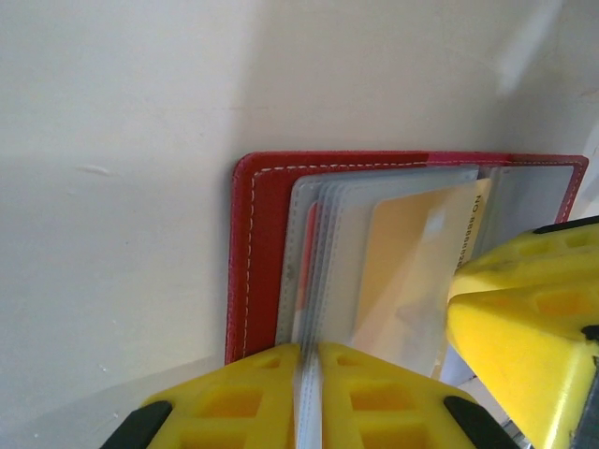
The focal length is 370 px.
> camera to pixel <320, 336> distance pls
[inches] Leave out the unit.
3.6
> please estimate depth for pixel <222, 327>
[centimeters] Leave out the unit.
8.5
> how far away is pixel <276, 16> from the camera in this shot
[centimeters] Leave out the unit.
6.6
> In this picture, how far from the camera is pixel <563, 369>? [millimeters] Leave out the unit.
76
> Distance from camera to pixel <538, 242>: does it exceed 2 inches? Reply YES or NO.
YES
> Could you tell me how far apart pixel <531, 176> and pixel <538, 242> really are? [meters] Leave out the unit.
0.027
